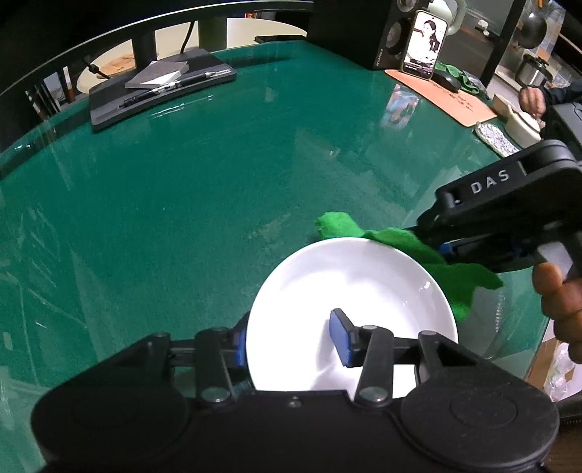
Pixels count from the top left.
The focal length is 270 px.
- the spot at (135, 159) observed depth: 229 mm
- the spot at (425, 181) range from camera: 257 mm
- viewer distance to the spot at (293, 239): 200 mm
- sensor-to-spot at (376, 137) distance: 286 mm
- the spot at (462, 442)/the spot at (106, 87) farther from lens: The spot at (106, 87)
- camera-to-spot at (224, 99) distance: 297 mm
- point-to-point distance the spot at (376, 137)–the spot at (106, 87): 413 mm
- the spot at (224, 99)–the spot at (293, 239) distance: 227 mm
